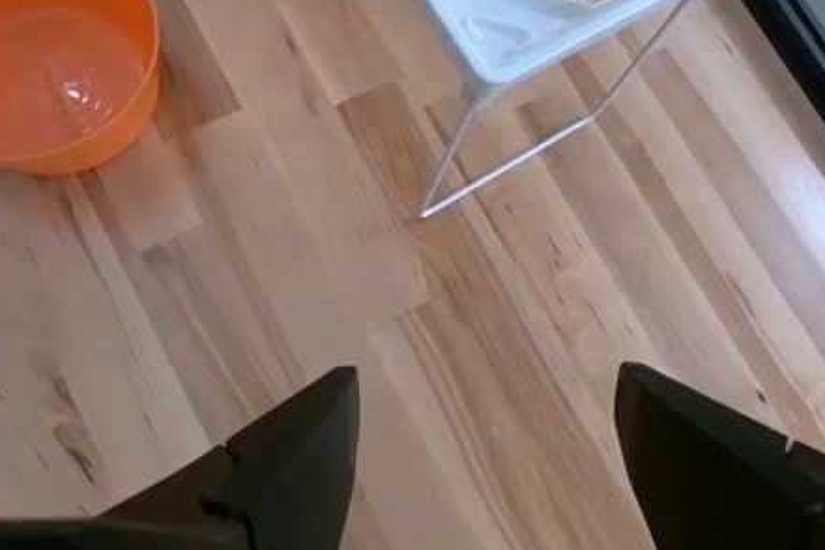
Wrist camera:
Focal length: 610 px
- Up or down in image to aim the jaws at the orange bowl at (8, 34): up
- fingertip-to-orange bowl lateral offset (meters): left by 0.23
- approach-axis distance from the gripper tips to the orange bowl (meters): 0.23
